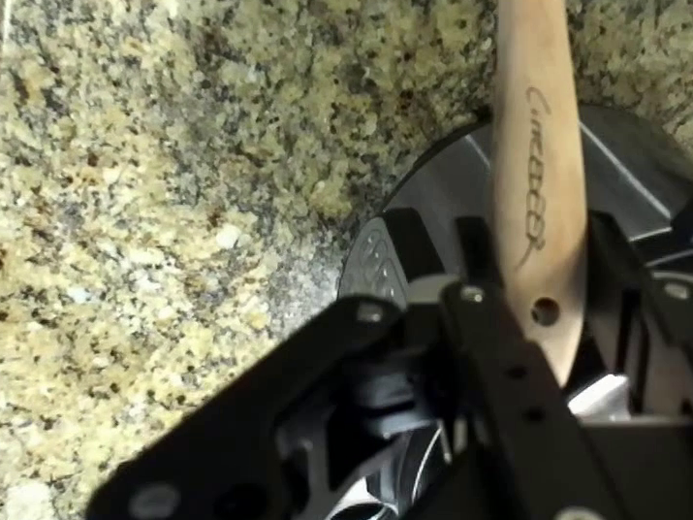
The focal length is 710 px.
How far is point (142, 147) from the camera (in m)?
0.390
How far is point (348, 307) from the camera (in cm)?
12.0
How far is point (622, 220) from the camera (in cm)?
28.4
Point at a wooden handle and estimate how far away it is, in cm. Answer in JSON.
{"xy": [537, 144], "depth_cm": 16.2}
